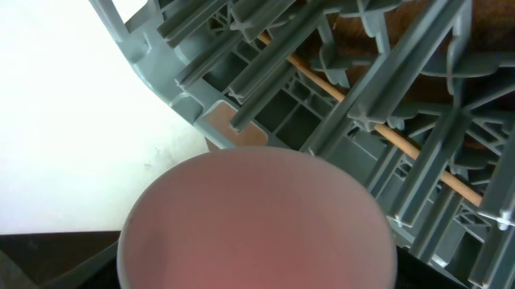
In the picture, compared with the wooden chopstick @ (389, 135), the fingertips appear lower.
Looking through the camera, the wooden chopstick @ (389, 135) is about 185 millimetres away.
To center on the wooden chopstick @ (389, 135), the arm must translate right.
